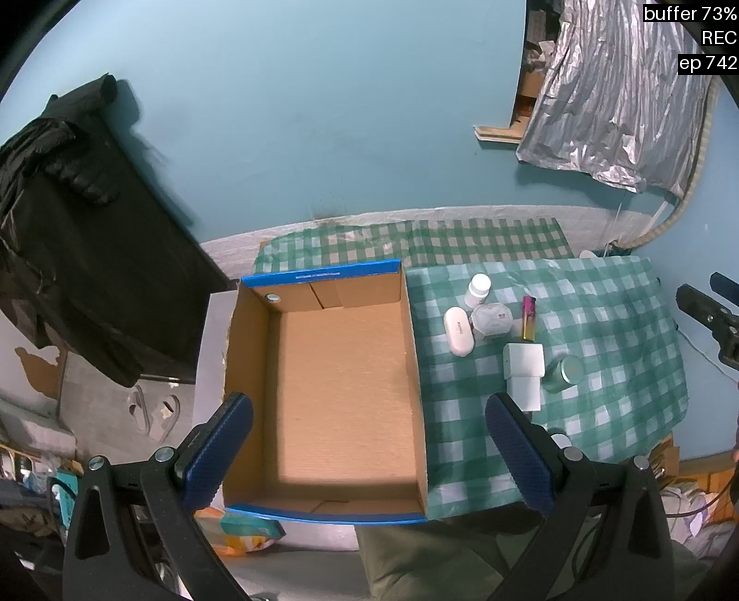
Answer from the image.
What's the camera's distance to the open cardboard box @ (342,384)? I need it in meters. 0.394 m.
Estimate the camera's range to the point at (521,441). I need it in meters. 0.076 m.
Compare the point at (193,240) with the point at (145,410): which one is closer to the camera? The point at (193,240).
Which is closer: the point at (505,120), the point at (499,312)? The point at (499,312).
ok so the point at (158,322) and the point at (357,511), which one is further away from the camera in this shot The point at (158,322).
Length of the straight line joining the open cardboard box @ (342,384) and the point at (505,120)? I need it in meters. 0.764 m.
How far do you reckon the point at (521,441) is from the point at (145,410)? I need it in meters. 1.638 m.
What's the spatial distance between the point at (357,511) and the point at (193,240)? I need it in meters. 1.072 m.
